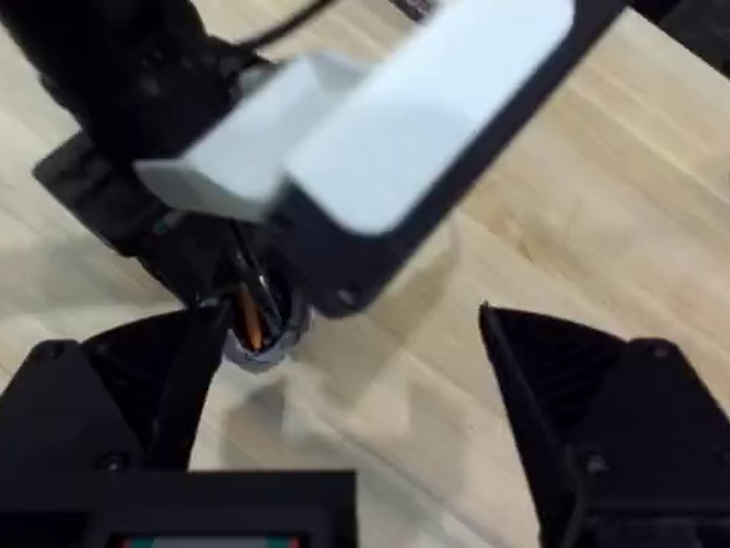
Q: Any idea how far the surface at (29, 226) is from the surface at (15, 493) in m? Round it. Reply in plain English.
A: A straight line from the surface at (29, 226) to the surface at (15, 493) would be 0.42 m long.
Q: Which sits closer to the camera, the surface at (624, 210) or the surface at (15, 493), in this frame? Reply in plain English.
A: When the surface at (624, 210) and the surface at (15, 493) are compared by distance to the camera, the closer is the surface at (15, 493).
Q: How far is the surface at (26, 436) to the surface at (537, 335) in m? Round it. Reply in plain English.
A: Straight-line distance, the surface at (26, 436) to the surface at (537, 335): 0.13 m.
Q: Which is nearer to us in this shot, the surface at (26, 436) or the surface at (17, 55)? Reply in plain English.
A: When the surface at (26, 436) and the surface at (17, 55) are compared by distance to the camera, the closer is the surface at (26, 436).
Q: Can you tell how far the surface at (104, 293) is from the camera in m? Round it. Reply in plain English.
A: From the look of it, the surface at (104, 293) is 0.45 m from the camera.
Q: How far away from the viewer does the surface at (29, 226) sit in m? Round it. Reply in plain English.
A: The distance from the camera to the surface at (29, 226) is 0.45 m.
